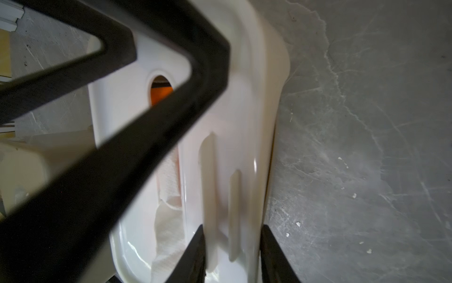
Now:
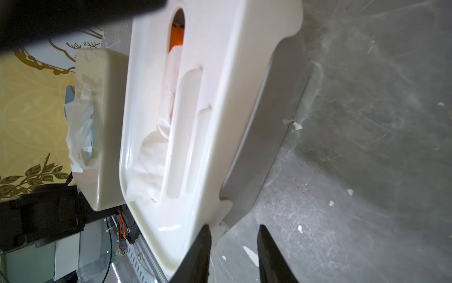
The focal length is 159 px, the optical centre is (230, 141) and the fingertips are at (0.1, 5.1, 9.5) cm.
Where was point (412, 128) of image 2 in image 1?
[327, 175]
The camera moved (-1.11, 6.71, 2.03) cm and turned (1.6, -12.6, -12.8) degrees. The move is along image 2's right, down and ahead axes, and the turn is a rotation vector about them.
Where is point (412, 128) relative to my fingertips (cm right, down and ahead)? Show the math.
In image 1: (327, 175)
Lens distortion: small
Corrected for the turn = (327, 175) rotated by (-1.6, 12.6, 12.8) degrees = (371, 215)
Shift in y = 215 − 128 = 87 px
Pixels from centre = 215 − 141 = 74 px
Depth = (focal length × move down − pixels from centre × move ahead) / shift = (159 × 6.71 − 74 × 2.03) / 87 = (1066.89 − 150.22) / 87 = 916.67 / 87 = 10.5 cm
Right of the camera = (x − centre x) × depth / focal length = (412 − 230) × 10.5 / 159 = 12.0 cm
Down from the camera = (y − centre y) × depth / focal length = (128 − 141) × 10.5 / 159 = -0.9 cm
Offset = (right, down, depth) − fingertips = (12.0, -0.9, 10.5) − (0.1, 5.1, 9.5) = (11.9, -6.0, 1.0) cm
Would closing now pinch that exact spot? no
